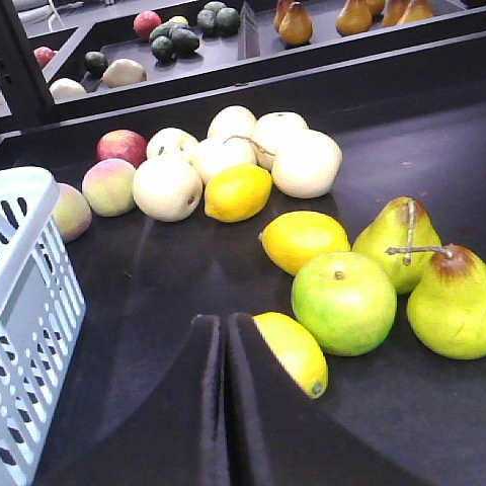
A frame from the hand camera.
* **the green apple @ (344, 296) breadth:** 82 millimetres
